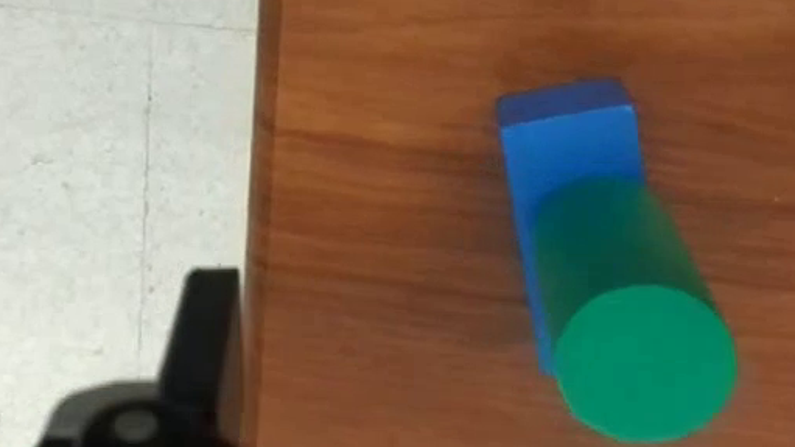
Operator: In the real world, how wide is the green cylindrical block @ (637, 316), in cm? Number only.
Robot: 2.7
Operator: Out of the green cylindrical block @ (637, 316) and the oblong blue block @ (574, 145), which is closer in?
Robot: green cylindrical block
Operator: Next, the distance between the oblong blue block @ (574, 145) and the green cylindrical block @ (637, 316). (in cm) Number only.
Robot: 6.3
